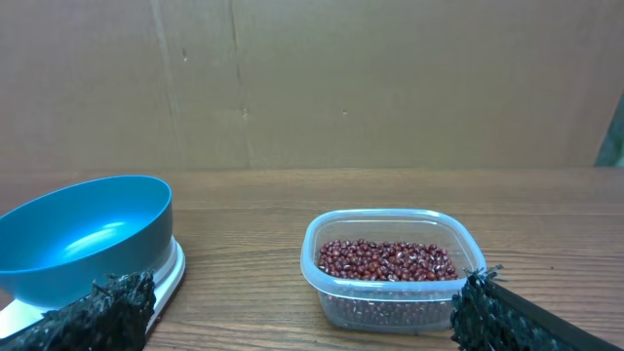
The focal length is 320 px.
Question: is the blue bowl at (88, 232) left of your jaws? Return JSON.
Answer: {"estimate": true}

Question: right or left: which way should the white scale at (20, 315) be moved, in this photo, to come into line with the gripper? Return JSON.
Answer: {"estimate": "right"}

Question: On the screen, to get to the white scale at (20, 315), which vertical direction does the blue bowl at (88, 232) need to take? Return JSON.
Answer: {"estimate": "down"}

